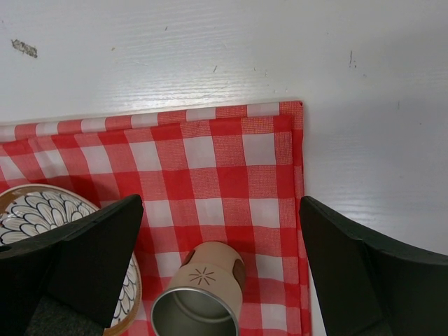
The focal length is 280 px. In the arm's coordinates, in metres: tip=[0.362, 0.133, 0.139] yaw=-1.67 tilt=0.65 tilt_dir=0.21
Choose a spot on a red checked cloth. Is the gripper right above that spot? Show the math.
Red checked cloth: at (215, 173)
Where the gripper would land: (251, 157)
Offset right in the picture ≈ -0.036 m
Offset up in the picture ≈ -0.018 m
Picture right, in the arm's axes = (cos(yaw), sin(yaw)) = (cos(-1.67), sin(-1.67)) = (-0.099, -0.995)
Picture up, in the arm's axes = (-sin(yaw), cos(yaw)) = (0.995, -0.099)
Move = offset right × picture right + offset up × picture up = -0.036 × (-0.099, -0.995) + (-0.018) × (0.995, -0.099) = (-0.014, 0.038) m
New position = tip + move = (0.362, 0.133) + (-0.014, 0.038) = (0.348, 0.171) m
Distance to move = √((-0.014)² + 0.038²) = 0.040 m
Lined up (within 0.02 m)? 0.040 ≥ 0.02, so no
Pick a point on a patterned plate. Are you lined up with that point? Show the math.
Patterned plate: at (33, 209)
Where the gripper would land: (251, 157)
Offset right in the picture ≈ -0.257 m
Offset up in the picture ≈ -0.074 m
Picture right, in the arm's axes = (cos(yaw), sin(yaw)) = (cos(-1.67), sin(-1.67)) = (-0.099, -0.995)
Picture up, in the arm's axes = (-sin(yaw), cos(yaw)) = (0.995, -0.099)
Move = offset right × picture right + offset up × picture up = -0.257 × (-0.099, -0.995) + (-0.074) × (0.995, -0.099) = (-0.048, 0.263) m
New position = tip + move = (0.362, 0.133) + (-0.048, 0.263) = (0.314, 0.396) m
Distance to move = √((-0.048)² + 0.263²) = 0.267 m
Lined up (within 0.02 m)? 0.267 ≥ 0.02, so no
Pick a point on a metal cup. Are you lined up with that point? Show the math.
Metal cup: at (199, 304)
Where the gripper would land: (251, 157)
Offset right in the picture ≈ -0.047 m
Offset up in the picture ≈ -0.150 m
Picture right, in the arm's axes = (cos(yaw), sin(yaw)) = (cos(-1.67), sin(-1.67)) = (-0.099, -0.995)
Picture up, in the arm's axes = (-sin(yaw), cos(yaw)) = (0.995, -0.099)
Move = offset right × picture right + offset up × picture up = -0.047 × (-0.099, -0.995) + (-0.150) × (0.995, -0.099) = (-0.145, 0.062) m
New position = tip + move = (0.362, 0.133) + (-0.145, 0.062) = (0.217, 0.195) m
Distance to move = √((-0.145)² + 0.062²) = 0.158 m
Lined up (within 0.02 m)? 0.158 ≥ 0.02, so no
